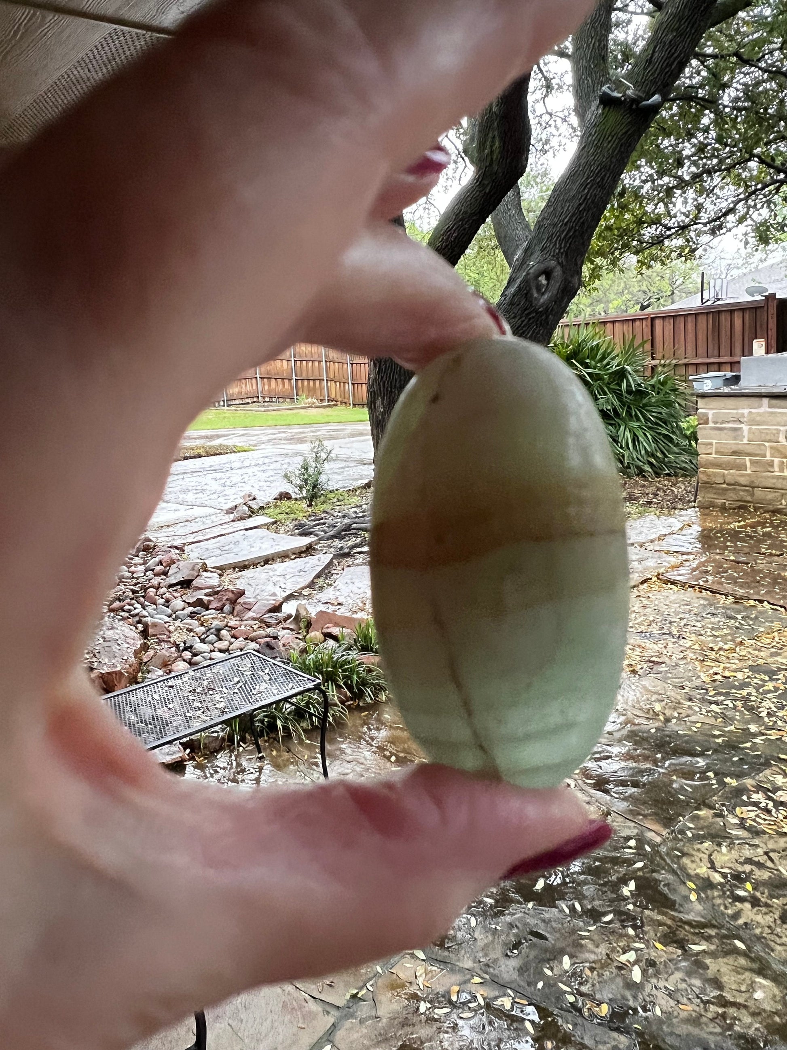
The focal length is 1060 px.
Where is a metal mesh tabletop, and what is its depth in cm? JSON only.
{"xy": [205, 696], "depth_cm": 275.0}
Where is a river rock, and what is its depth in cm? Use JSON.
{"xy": [115, 655], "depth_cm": 313.0}
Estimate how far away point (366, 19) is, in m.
1.010
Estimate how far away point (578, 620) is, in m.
1.145
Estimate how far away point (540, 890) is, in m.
2.384
